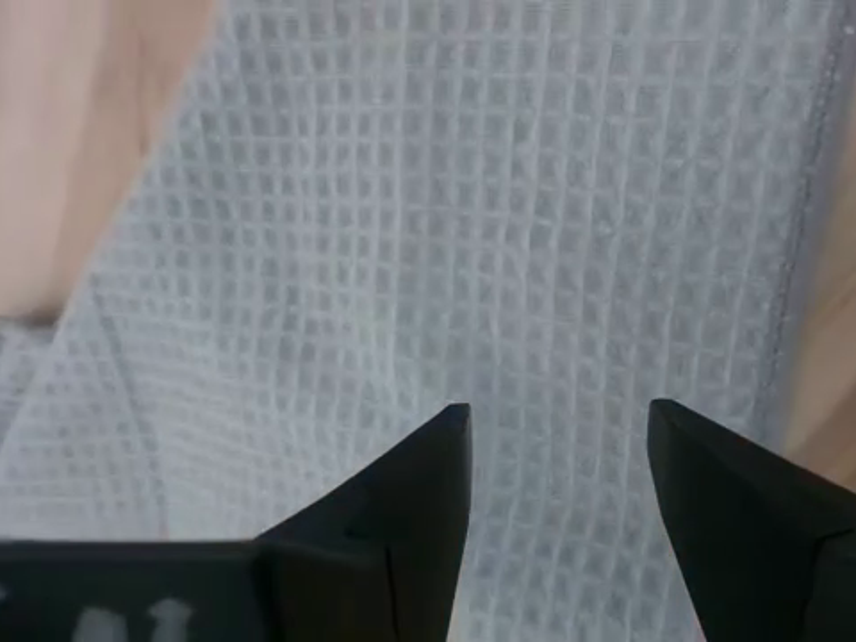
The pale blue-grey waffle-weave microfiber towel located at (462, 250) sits 5.1 centimeters from the gripper's fingertips.
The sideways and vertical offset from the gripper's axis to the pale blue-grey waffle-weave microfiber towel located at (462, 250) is 2.0 centimeters left and 2.5 centimeters up.
